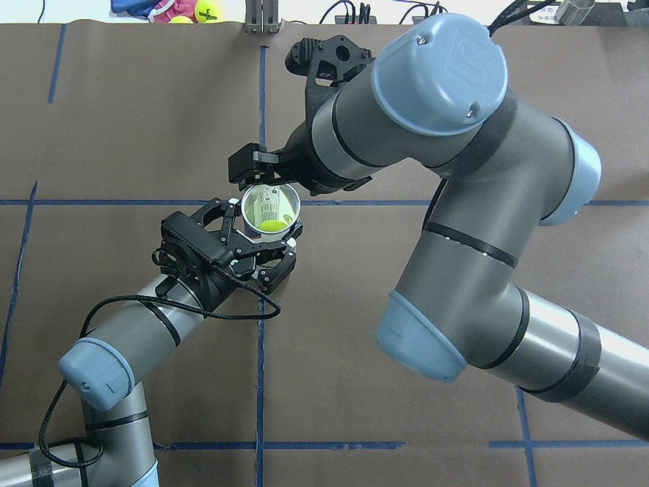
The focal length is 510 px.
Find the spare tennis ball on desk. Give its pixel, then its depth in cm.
(205, 11), 112.2 cm
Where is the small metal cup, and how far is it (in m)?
(570, 12), 1.078 m
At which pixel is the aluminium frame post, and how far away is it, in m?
(261, 17), 0.992 m
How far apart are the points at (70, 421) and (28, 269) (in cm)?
26.3
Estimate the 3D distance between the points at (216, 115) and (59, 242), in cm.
36.0
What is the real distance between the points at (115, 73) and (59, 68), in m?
0.108
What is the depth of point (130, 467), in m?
0.599
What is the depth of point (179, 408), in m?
0.773
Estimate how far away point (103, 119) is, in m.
0.952
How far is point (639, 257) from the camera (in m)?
0.861
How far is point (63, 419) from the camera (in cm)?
76.4
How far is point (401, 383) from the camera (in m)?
0.790
